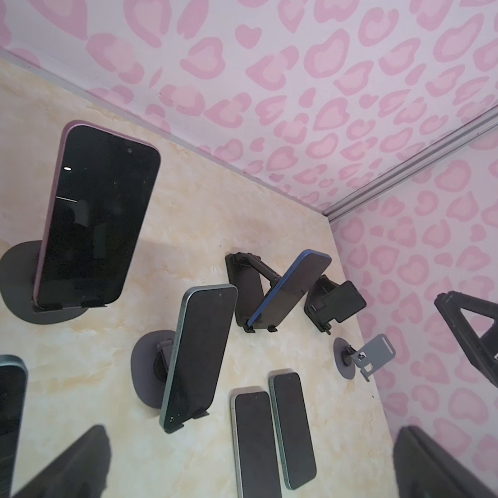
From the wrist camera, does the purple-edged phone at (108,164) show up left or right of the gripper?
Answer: left
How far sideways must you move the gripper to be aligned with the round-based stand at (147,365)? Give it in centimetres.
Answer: left: 11.5
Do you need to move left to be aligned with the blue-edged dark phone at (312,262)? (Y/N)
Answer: N
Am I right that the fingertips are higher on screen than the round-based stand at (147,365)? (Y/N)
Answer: N
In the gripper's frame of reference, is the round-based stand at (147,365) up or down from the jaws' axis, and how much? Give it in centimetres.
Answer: down: 15.7
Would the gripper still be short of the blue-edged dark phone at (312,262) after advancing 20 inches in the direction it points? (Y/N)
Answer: N
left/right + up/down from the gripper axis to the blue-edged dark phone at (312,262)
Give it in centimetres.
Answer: right: 8.9, down: 8.8
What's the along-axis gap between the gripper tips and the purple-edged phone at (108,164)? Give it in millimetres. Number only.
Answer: 170
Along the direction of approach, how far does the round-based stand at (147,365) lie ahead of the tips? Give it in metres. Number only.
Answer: 0.204
